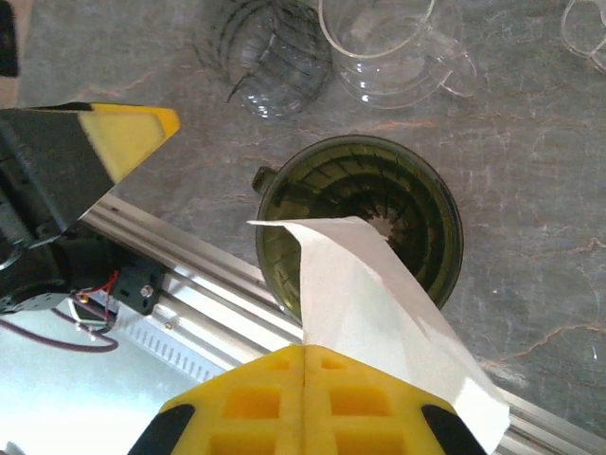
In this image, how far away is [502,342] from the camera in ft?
1.019

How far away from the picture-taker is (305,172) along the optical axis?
20.2cm

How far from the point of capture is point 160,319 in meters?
0.454

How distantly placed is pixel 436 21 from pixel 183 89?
273mm

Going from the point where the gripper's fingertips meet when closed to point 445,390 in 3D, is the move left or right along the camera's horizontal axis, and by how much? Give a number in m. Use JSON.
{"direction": "right", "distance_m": 0.051}

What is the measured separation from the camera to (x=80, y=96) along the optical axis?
1.587 ft

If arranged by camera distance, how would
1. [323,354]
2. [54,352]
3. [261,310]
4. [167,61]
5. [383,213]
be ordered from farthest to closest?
[54,352] → [167,61] → [261,310] → [383,213] → [323,354]

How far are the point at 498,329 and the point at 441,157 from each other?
154 mm

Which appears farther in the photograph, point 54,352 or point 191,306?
point 54,352

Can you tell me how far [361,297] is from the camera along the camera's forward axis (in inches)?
5.45

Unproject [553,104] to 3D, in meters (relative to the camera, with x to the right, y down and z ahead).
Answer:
(0.192, -0.093, 0.286)

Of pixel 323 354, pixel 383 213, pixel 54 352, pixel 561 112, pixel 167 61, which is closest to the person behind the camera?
pixel 323 354

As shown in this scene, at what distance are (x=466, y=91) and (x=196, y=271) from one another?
13.10 inches

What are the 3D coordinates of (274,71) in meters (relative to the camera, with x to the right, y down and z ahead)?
(-0.026, -0.123, 0.297)

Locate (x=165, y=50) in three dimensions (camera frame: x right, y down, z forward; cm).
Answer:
(-16.4, -20.1, 42.5)

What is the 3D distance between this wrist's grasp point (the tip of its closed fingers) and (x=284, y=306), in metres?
0.110

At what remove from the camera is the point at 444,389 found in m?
0.135

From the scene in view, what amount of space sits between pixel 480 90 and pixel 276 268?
231 millimetres

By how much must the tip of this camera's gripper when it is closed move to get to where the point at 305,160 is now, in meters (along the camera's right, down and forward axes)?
(-0.001, -0.069, 0.101)

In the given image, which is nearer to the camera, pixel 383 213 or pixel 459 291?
pixel 383 213

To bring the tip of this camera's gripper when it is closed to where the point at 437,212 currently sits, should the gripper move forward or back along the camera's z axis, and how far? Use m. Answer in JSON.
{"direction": "forward", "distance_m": 0.088}

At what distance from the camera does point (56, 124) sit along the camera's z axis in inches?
6.58

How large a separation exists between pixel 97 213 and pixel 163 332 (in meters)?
0.180

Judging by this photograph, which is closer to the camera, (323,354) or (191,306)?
(323,354)

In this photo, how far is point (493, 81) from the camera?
300mm

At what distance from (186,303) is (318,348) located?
38.7 cm

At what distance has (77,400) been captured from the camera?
52.9 centimetres
